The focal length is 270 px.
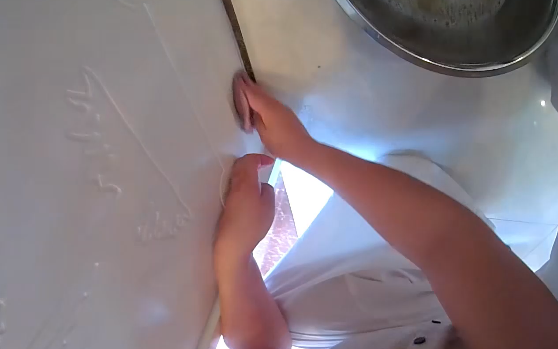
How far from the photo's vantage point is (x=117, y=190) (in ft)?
0.596

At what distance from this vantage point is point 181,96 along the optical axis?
0.247 m

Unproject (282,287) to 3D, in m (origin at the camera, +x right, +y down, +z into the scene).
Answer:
(0.007, 0.170, 0.389)

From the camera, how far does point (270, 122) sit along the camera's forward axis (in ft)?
1.186

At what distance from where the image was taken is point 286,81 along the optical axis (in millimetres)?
405

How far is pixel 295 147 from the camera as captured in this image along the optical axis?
0.353 metres

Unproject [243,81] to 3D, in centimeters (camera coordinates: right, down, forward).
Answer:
(-5.1, -13.8, 38.4)

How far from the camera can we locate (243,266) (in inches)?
12.09

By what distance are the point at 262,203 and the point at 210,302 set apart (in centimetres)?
15.5

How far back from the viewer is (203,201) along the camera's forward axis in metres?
0.302

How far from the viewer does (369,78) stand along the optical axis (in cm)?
37.0

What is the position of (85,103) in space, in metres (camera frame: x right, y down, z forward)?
(-0.127, -0.049, 0.143)

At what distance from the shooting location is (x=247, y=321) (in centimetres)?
31.0
